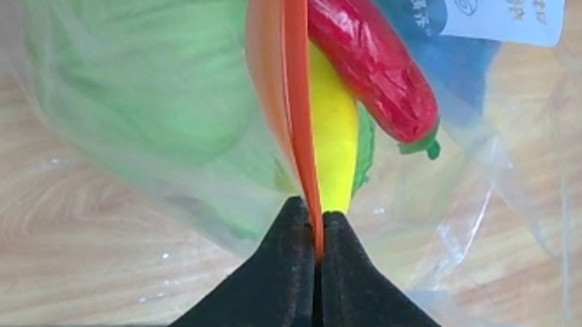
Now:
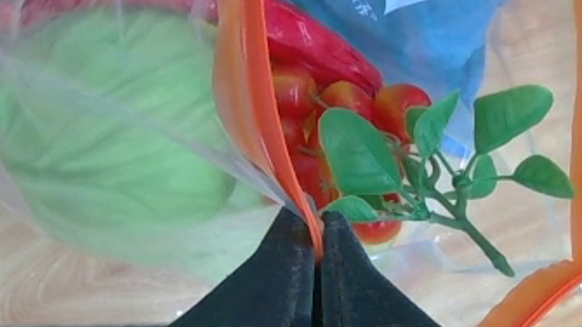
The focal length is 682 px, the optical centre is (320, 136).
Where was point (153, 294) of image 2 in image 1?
[141, 235]
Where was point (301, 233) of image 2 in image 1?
on the gripper
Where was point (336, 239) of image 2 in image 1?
on the gripper
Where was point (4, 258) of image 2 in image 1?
out of view
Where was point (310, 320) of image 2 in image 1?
on the gripper
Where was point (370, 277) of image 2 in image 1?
on the gripper
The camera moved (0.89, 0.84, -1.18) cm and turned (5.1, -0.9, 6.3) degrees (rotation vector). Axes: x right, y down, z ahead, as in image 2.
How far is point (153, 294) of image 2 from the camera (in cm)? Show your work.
In image 1: (141, 235)
Lens distortion: small
Without the rotation = (141, 235) rotated by (-5.1, 0.9, -6.3) degrees = (165, 316)
Parallax in y = 316 - 294 = 22 px
Pixels from centre = 316 - 136 = 180 px
Depth = (focal length × move down - pixels from centre × move ahead) / parallax = (682 × 0.84 - 180 × (-1.18)) / 22 = (572.88 - (-212.4)) / 22 = 785.28 / 22 = 35.7 cm
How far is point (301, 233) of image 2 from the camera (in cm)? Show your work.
In image 1: it moves with the camera, so can't triangulate
Estimated depth ≈ 12.3 cm
